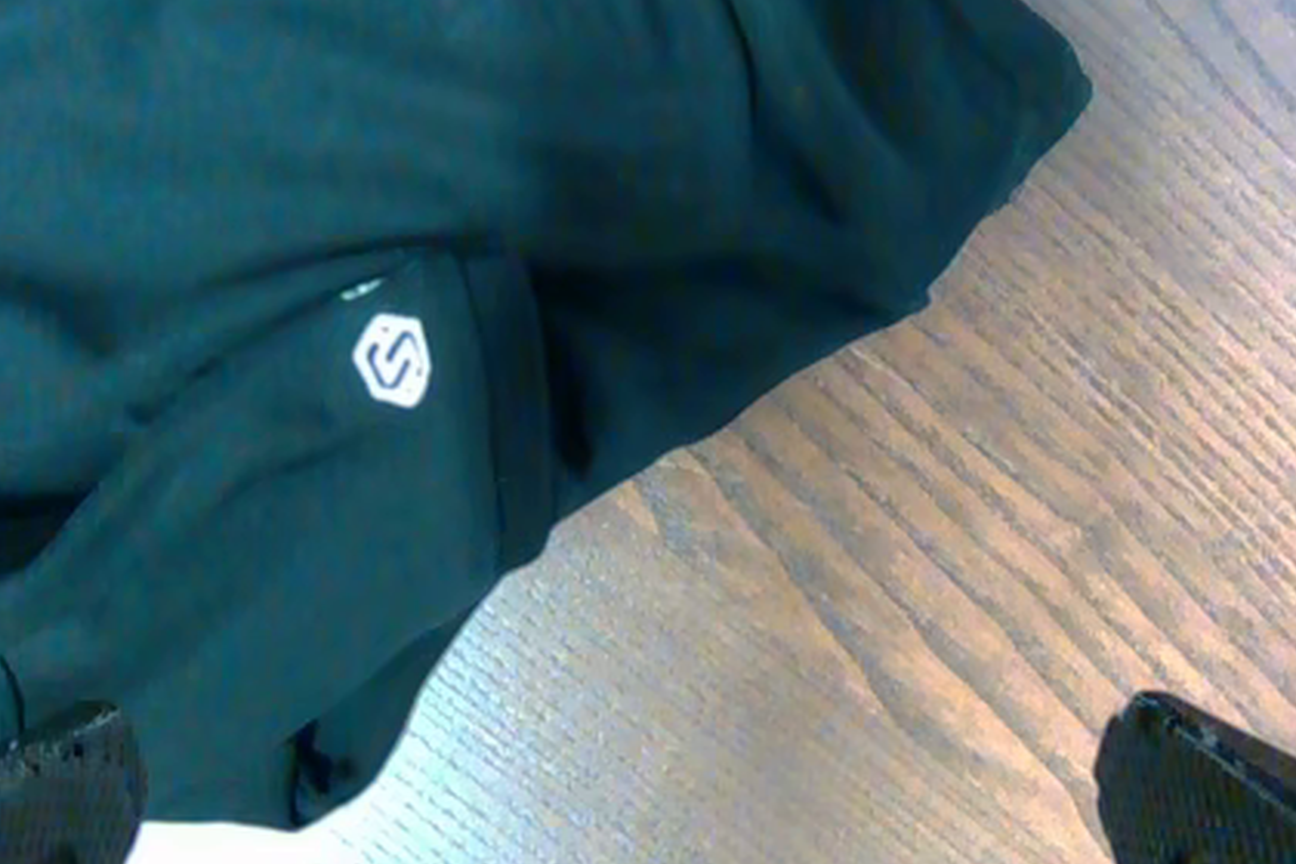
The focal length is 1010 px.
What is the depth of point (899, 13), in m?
0.250
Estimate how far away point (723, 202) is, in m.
0.242
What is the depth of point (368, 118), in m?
0.239
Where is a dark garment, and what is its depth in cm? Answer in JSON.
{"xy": [146, 131], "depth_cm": 23.2}
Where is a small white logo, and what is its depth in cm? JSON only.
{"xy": [393, 353], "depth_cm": 20.9}
